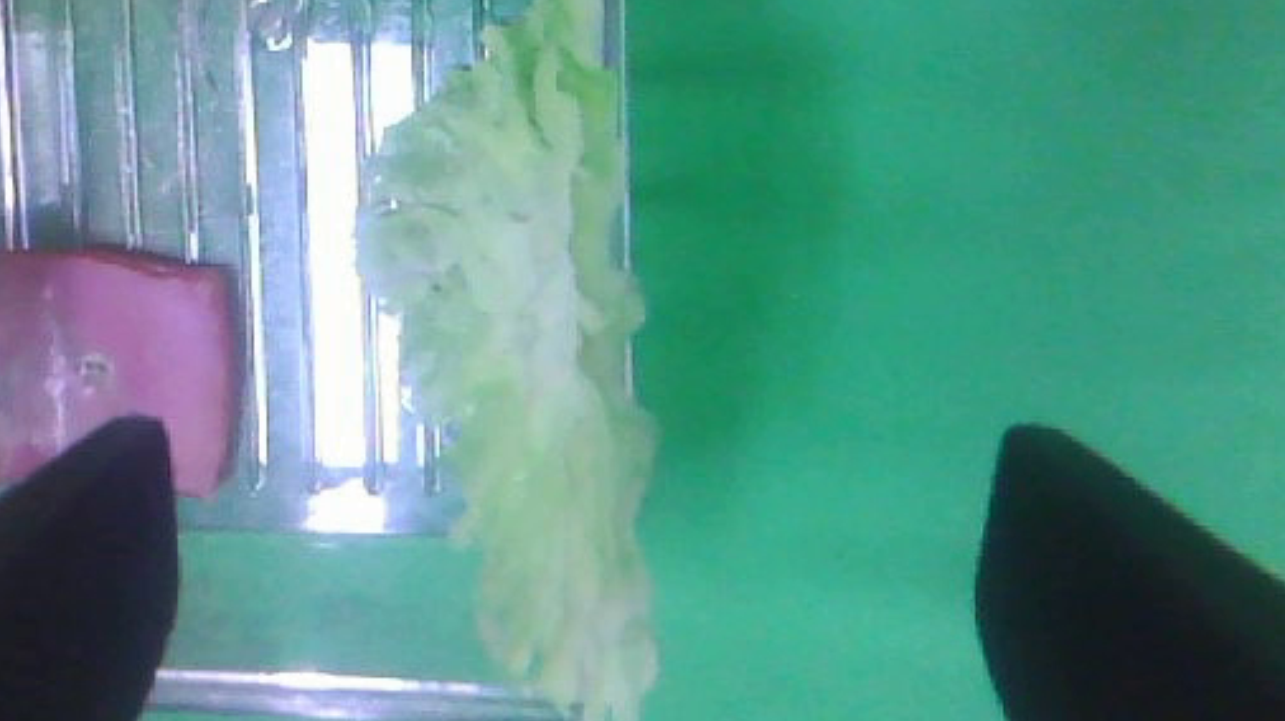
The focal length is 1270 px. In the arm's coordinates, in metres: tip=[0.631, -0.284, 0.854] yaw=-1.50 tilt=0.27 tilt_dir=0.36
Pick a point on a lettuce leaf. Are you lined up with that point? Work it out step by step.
Lettuce leaf: at (491, 206)
Spot straight below the gripper: (615, 306)
Offset right in the image ≈ -0.022 m
Offset up in the image ≈ 0.017 m
Image right, in the arm's axes = (cos(yaw), sin(yaw)) = (cos(-1.50), sin(-1.50)) = (0.071, -0.997)
Image up, in the arm's axes = (-sin(yaw), cos(yaw)) = (0.997, 0.071)
Move = offset right × image right + offset up × image up = -0.022 × (0.071, -0.997) + 0.017 × (0.997, 0.071) = (0.015, 0.023) m
New position = tip + move = (0.631, -0.284) + (0.015, 0.023) = (0.646, -0.261) m
Length of the move = √(0.015² + 0.023²) = 0.027 m
Lined up (within 0.02 m)? 0.027 ≥ 0.02, so no
